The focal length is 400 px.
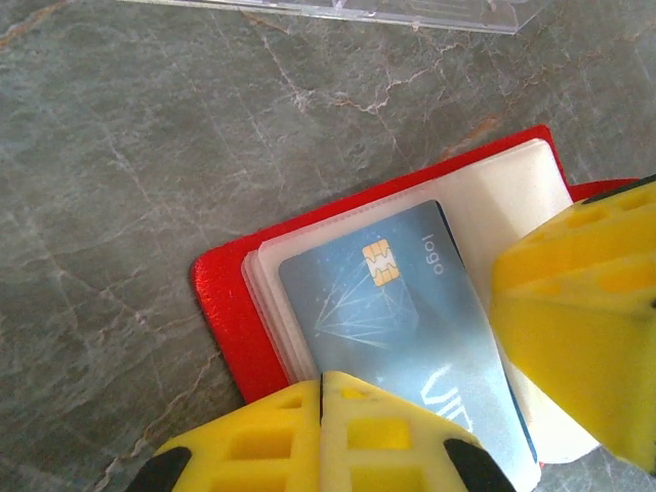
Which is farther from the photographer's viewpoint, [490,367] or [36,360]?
[490,367]

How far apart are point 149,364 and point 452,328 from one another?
0.258 ft

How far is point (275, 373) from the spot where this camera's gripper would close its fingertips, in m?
0.013

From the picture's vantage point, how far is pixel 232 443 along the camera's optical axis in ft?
0.215

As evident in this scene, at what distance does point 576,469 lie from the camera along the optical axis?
0.500 feet

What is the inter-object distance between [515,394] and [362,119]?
3.79 inches

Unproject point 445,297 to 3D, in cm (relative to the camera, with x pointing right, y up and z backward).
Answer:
(3.5, -1.4, -11.4)

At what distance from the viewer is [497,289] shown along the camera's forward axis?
0.118 m

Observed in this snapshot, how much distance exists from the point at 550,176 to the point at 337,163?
0.088 metres

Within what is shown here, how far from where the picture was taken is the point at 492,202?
0.133 m

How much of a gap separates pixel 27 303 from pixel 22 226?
0.59 inches

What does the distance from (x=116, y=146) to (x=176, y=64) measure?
26mm

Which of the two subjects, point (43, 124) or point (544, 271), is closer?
point (43, 124)

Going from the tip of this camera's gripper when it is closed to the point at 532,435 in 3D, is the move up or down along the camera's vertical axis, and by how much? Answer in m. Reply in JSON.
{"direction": "down", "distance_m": 0.024}

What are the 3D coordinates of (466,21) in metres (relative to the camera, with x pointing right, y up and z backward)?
(0.056, 0.089, -0.157)

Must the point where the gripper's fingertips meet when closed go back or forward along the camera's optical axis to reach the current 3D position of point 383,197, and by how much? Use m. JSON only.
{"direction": "forward", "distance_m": 0.023}

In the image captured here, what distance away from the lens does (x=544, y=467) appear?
0.469 ft

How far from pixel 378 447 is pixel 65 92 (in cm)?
9.5

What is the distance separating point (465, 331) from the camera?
115mm

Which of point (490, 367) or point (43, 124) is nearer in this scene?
point (43, 124)

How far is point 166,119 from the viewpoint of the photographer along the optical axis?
0.307ft

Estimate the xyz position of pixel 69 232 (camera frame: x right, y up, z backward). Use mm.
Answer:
(-51, 3, -81)

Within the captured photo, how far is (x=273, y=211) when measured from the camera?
0.104 m

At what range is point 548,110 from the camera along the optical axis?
18.0 cm

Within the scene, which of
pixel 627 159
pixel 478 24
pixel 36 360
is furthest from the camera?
pixel 627 159

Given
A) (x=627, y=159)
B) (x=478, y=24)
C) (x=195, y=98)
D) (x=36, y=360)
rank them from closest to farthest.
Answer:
(x=36, y=360) < (x=195, y=98) < (x=478, y=24) < (x=627, y=159)

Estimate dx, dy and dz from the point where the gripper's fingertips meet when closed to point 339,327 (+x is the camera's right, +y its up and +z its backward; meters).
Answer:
(0.003, 0.015, -0.006)
